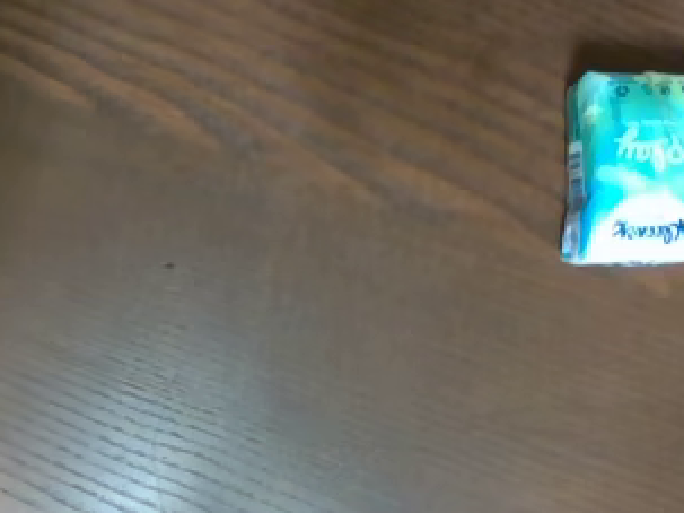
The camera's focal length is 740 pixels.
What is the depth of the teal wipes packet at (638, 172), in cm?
28.7
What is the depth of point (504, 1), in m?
0.311
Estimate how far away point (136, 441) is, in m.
0.333
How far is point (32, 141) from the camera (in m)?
0.323
